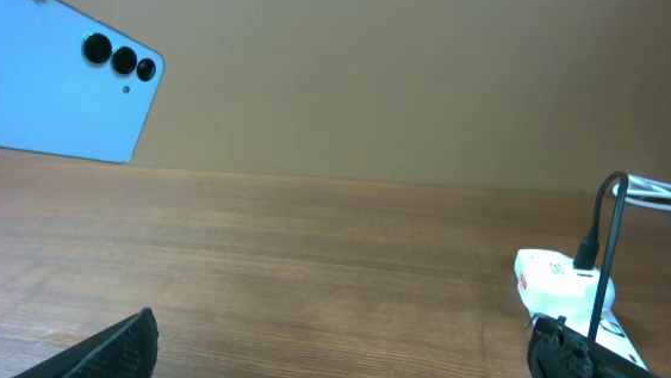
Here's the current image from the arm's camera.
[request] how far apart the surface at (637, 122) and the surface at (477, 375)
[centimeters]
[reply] 46.5 centimeters
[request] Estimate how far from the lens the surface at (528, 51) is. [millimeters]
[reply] 523 millimeters
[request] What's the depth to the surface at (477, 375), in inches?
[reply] 11.7 inches
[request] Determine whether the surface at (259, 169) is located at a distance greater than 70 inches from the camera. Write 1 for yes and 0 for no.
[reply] 0
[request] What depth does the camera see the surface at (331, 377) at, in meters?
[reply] 0.299 meters
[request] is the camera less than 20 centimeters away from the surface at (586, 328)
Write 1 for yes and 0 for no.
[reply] 0
